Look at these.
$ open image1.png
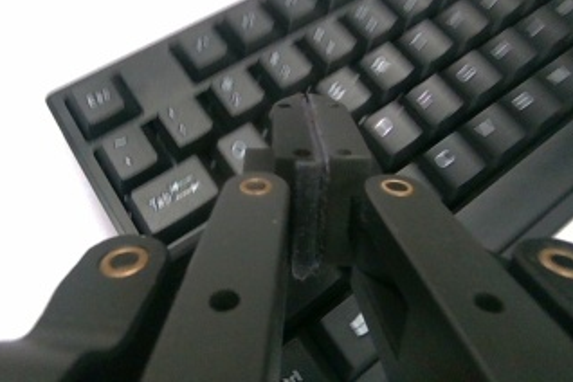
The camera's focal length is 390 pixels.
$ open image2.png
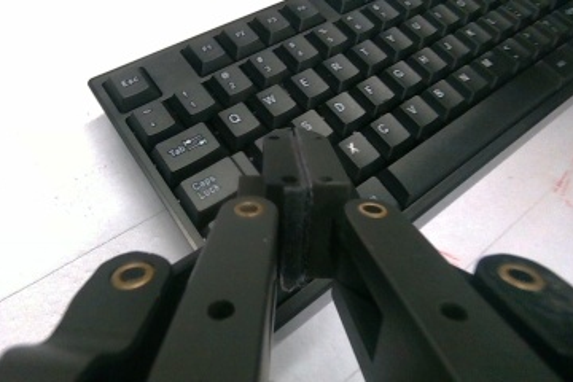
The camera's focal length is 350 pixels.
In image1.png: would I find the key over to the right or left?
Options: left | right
left
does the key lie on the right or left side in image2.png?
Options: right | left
left
